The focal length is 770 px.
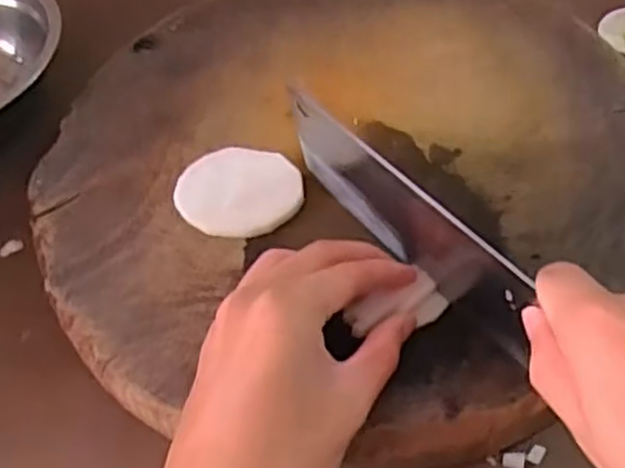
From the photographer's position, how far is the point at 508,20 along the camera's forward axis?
501mm

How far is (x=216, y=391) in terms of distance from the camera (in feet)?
1.00

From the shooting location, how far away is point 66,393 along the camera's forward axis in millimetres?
411

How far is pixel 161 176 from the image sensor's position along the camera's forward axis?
447 millimetres

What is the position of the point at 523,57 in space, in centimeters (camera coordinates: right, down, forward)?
(13.3, -11.1, 47.7)

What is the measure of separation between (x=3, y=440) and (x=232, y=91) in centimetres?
23.8

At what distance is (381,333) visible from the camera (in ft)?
1.12

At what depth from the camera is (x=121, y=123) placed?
1.561 ft

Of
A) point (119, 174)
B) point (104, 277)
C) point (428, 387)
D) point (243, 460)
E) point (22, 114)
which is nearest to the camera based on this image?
point (243, 460)

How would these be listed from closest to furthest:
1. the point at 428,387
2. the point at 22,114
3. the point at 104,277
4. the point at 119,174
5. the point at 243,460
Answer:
the point at 243,460 < the point at 428,387 < the point at 104,277 < the point at 119,174 < the point at 22,114

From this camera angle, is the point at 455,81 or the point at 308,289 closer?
the point at 308,289

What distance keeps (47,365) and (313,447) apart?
19.5 cm

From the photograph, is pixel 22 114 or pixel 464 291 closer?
pixel 464 291

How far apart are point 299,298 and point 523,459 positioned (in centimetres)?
14.7

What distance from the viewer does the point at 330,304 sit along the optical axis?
31.9cm

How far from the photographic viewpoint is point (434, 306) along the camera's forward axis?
1.219 feet

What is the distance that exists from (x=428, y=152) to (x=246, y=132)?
0.11m

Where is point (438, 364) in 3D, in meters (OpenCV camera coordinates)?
(0.059, 0.062, 0.361)

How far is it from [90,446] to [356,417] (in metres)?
0.15

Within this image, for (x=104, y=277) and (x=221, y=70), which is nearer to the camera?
(x=104, y=277)

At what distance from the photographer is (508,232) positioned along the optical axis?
401 mm

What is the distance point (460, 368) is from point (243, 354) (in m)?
0.11

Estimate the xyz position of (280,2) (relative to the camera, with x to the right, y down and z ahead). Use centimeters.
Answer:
(-2.2, -16.1, 52.9)
